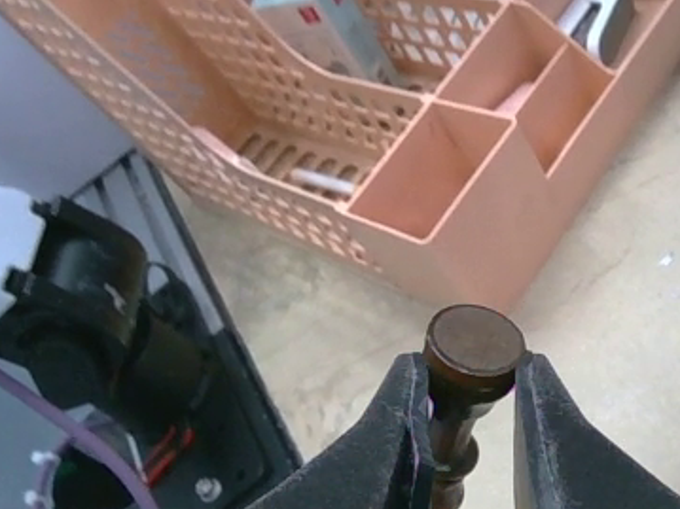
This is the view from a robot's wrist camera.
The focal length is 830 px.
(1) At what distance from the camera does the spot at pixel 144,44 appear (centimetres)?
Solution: 61.5 cm from the camera.
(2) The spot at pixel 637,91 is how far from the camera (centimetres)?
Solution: 47.4 cm or so.
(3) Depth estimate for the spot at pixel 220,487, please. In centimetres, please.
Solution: 47.9 cm, roughly.
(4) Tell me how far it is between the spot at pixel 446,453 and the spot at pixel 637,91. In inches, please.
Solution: roughly 15.7 in
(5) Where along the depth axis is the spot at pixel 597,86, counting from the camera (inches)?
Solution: That's 18.4 in.
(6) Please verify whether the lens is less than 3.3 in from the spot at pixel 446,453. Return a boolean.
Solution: false
